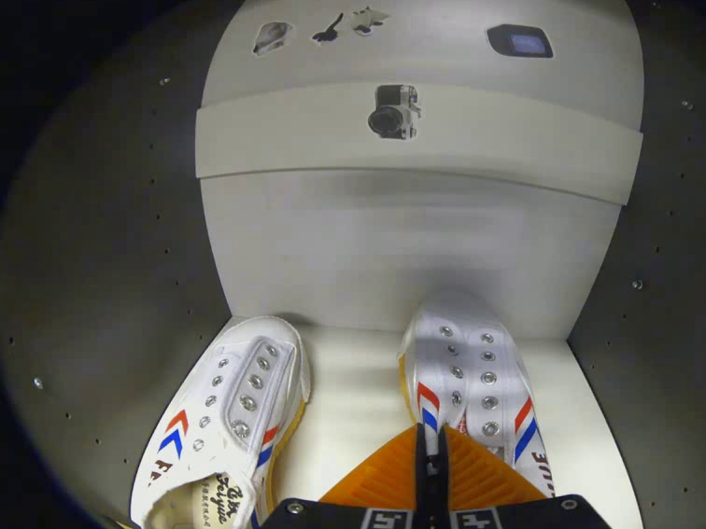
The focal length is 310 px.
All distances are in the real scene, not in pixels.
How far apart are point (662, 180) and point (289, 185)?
0.860ft

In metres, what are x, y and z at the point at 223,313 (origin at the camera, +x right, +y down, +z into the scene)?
(-0.133, 0.051, 0.288)

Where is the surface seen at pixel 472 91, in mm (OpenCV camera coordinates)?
(67, -136, 163)

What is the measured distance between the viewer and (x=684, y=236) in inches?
3.73

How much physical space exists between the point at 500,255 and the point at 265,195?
0.188m

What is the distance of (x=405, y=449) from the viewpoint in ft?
0.342

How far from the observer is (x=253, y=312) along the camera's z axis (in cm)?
29.3

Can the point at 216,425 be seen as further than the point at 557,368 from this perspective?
No

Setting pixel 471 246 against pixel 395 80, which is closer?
pixel 395 80

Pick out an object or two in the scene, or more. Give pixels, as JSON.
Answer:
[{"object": "shoe cabinet", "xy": [108, 264]}]

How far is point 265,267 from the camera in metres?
0.263

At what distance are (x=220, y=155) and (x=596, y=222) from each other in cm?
30.0

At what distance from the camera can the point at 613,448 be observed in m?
0.111

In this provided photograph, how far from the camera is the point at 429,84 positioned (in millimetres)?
168

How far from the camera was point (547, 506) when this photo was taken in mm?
43

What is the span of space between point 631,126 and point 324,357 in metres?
0.319

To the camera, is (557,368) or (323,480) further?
(557,368)

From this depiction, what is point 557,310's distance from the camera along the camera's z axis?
22.2 cm
